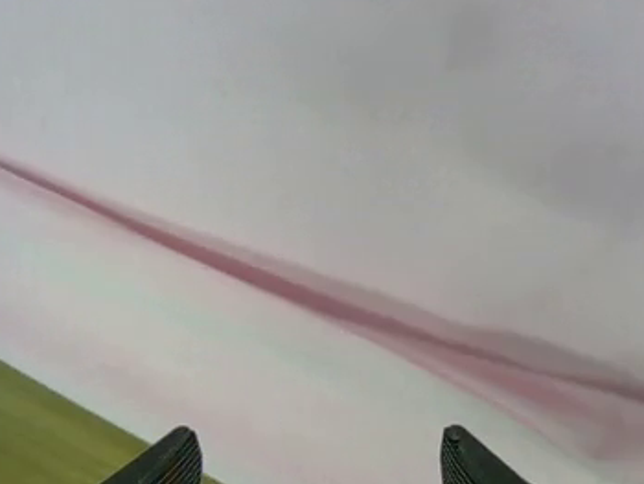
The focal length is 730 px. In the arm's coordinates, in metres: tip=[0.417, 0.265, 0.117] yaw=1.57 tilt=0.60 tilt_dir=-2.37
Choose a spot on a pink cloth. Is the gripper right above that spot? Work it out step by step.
Pink cloth: at (317, 183)
Where the gripper would land: (460, 281)
Gap right in the image ≈ -0.049 m
Gap up in the image ≈ 0.027 m
Image right, in the arm's axes = (cos(yaw), sin(yaw)) = (cos(1.57), sin(1.57)) = (0.001, 1.000)
Image up, in the arm's axes = (-sin(yaw), cos(yaw)) = (-1.000, 0.001)
Move = gap right * image right + gap up * image up = -0.049 * (0.001, 1.000) + 0.027 * (-1.000, 0.001) = (-0.027, -0.049) m
New position = tip + move = (0.417, 0.265) + (-0.027, -0.049) = (0.390, 0.216) m
Distance to move = sqrt((-0.027)^2 + (-0.049)^2) = 0.056 m
Lined up (within 0.02 m)? 0.056 >= 0.02, so no
